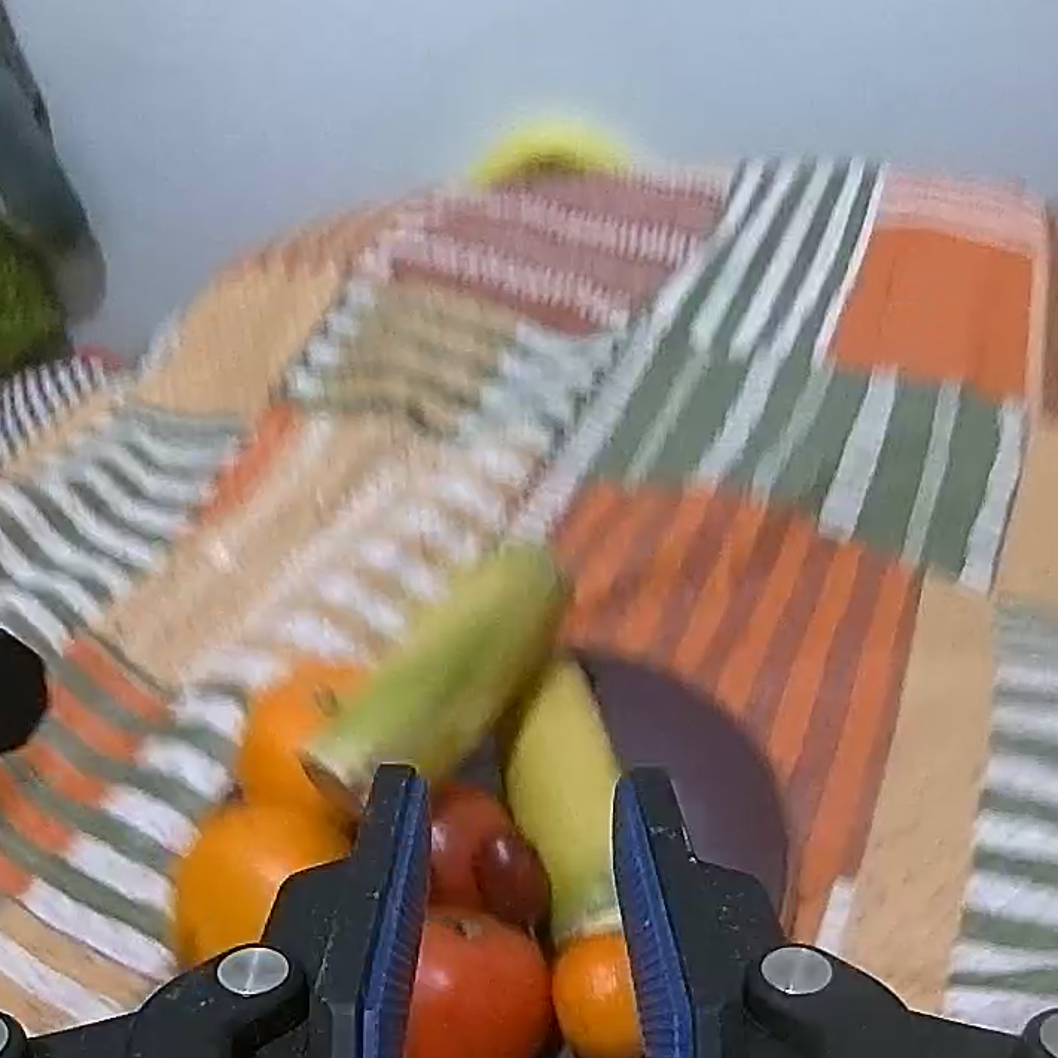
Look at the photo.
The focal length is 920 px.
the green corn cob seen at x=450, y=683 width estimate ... 3.7 cm
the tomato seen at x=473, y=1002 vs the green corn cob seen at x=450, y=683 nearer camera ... the tomato
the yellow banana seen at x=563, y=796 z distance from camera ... 25.9 cm
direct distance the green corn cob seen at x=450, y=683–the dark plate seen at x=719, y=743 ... 9.4 cm
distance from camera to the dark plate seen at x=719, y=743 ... 28.6 cm
